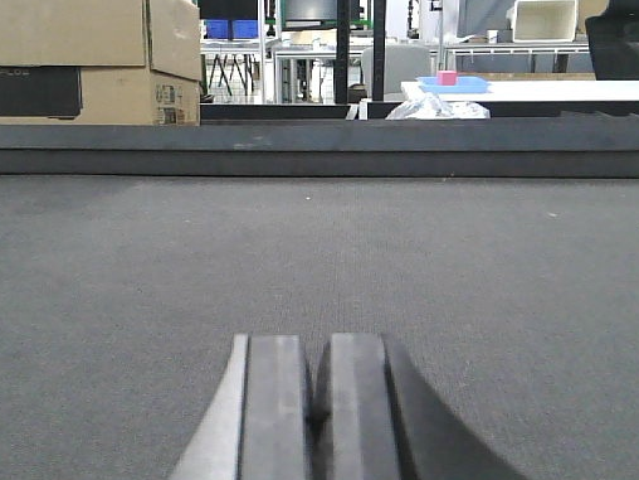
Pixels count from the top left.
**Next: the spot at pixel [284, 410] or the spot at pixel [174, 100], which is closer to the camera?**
the spot at pixel [284, 410]

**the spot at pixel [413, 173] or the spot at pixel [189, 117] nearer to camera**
the spot at pixel [413, 173]

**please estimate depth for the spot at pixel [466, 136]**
887 millimeters

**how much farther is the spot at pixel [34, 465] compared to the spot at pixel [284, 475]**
275 millimeters

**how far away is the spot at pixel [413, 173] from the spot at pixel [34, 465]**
673 millimeters

